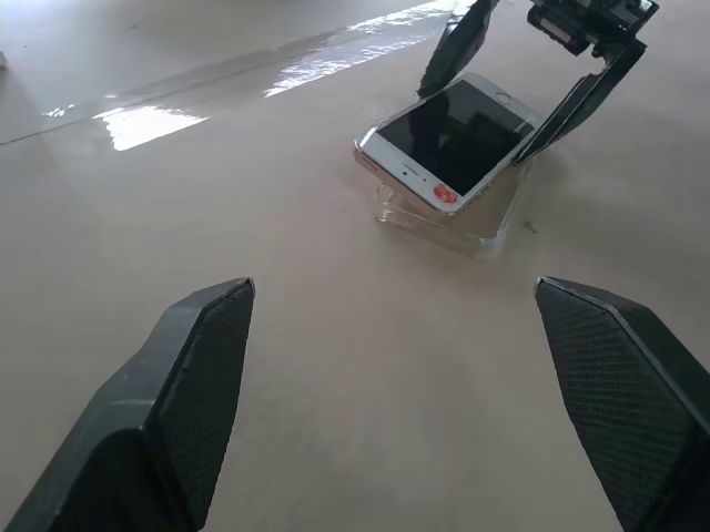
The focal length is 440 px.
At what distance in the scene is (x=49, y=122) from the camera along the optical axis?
0.680ft

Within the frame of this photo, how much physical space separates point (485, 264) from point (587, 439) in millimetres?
115

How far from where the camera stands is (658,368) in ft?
0.204

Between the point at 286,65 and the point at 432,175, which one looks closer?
the point at 432,175

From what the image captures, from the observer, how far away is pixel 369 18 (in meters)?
0.322

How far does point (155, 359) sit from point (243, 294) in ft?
0.103

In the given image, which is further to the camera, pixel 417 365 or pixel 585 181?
pixel 585 181

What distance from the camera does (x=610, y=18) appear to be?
0.208m

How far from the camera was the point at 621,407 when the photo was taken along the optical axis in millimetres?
69

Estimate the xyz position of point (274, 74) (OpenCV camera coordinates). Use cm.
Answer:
(-4.9, -11.6, 26.4)

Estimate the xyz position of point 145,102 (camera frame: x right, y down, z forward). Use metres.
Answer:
(-0.110, -0.087, 0.229)

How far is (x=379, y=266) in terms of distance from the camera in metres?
0.182

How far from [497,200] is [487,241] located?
3.0cm

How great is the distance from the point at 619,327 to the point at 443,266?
11.6cm

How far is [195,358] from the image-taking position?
0.217 ft

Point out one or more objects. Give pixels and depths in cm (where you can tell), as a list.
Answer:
- case [489, 226]: 20.5 cm
- phone [448, 140]

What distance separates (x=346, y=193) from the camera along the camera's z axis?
0.209 meters

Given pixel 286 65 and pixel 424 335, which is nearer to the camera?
pixel 424 335
